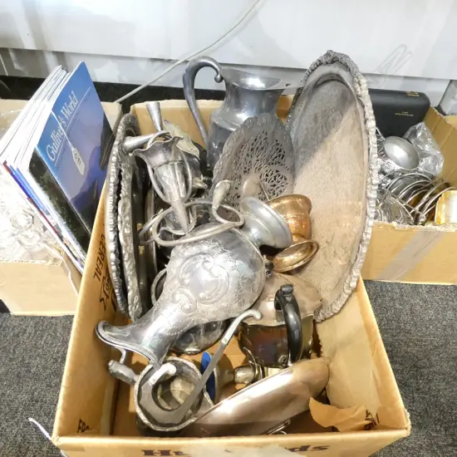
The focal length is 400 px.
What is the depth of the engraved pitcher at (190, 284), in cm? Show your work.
Opposite edges: (108, 344), (284, 220)
Physical size ≈ 31.1 cm
Size in the image = √((284 − 108)² + (344 − 220)²) = 215 px
Distance = focal length × physical size / size in the image = 400 × 31.1 / 215 = 57.9 cm
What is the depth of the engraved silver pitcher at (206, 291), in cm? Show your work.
Opposite edges: (107, 344), (285, 221)
Physical size ≈ 31.1 cm
Size in the image = √((285 − 107)² + (344 − 221)²) = 216 px
Distance = focal length × physical size / size in the image = 400 × 31.1 / 216 = 57.6 cm
